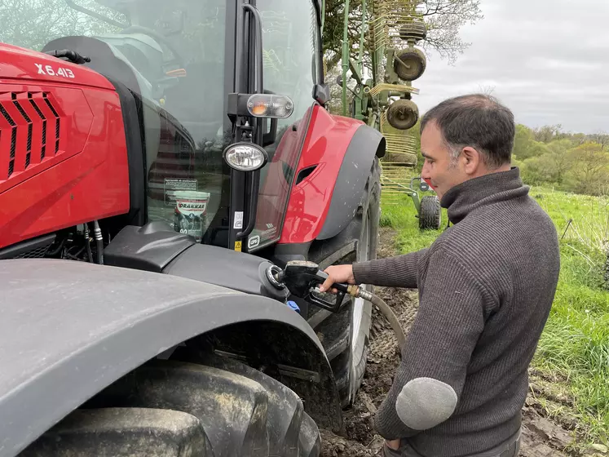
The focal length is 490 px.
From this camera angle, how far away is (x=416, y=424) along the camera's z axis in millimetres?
1241

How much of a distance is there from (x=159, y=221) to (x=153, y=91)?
46 centimetres

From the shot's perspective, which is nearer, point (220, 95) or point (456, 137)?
point (456, 137)

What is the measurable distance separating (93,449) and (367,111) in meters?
5.64

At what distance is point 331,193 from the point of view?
7.28 ft

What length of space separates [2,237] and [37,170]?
0.20m

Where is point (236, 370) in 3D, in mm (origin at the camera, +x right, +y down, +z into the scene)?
(-151, 311, 1067)

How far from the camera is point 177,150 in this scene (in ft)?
5.71

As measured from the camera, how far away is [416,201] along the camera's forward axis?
7.00 m

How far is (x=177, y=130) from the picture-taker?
5.68ft

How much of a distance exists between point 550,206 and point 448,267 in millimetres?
10204

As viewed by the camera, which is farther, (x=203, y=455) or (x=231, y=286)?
(x=231, y=286)

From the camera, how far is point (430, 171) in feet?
4.42

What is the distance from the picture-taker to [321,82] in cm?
292

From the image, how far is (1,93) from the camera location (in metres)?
1.23

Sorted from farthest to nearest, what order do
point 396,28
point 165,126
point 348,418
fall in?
point 396,28 → point 348,418 → point 165,126

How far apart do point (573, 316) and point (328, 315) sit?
2472 mm

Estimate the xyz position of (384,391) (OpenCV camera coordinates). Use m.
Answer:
(0.44, 0.90, 2.70)

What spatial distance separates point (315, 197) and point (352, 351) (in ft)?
2.82

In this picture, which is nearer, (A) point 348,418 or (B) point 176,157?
(B) point 176,157

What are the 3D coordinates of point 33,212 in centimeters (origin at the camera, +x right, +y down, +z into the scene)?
(-73, -4, 131)

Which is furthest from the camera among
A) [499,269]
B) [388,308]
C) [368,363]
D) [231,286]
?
[368,363]

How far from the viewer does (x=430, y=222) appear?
274 inches
